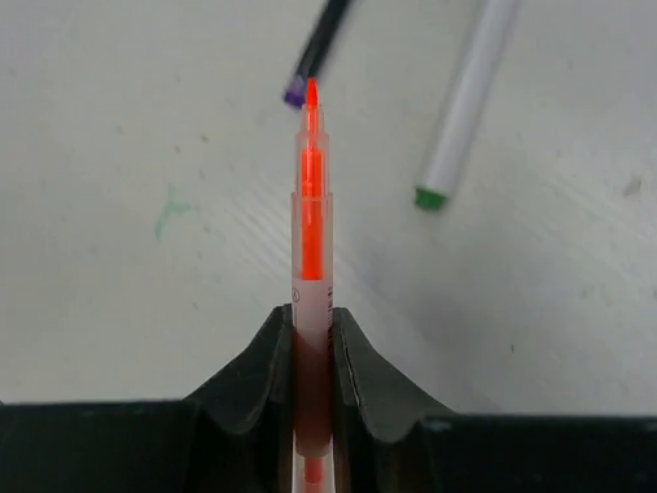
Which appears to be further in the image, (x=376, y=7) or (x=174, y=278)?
(x=174, y=278)

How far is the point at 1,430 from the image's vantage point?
3.3cm

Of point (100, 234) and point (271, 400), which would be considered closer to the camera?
point (271, 400)

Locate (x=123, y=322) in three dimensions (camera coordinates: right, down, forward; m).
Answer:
(-0.100, 0.037, 0.246)

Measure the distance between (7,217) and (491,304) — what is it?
0.837 feet

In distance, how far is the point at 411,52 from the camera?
7.73 inches

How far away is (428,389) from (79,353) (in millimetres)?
175

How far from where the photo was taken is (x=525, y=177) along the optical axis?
18.3cm

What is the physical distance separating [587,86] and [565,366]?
9.7 cm

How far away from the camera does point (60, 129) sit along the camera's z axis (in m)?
0.260

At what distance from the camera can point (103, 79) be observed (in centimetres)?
25.0

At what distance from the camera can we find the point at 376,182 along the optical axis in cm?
20.2

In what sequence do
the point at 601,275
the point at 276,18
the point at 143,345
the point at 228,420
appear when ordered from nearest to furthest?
1. the point at 228,420
2. the point at 601,275
3. the point at 276,18
4. the point at 143,345

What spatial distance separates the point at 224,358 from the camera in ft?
0.743

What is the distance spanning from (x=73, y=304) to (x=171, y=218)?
7.5 cm

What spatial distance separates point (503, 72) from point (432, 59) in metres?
0.027

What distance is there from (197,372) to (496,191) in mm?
151

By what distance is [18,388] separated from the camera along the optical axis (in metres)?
0.271

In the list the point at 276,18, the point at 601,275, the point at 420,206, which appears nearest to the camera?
the point at 601,275

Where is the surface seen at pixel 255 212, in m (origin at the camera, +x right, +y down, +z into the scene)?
(-0.032, -0.015, 0.221)

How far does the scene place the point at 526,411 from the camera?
0.601 feet

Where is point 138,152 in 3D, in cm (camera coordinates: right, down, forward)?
(-9.2, -4.5, 24.3)
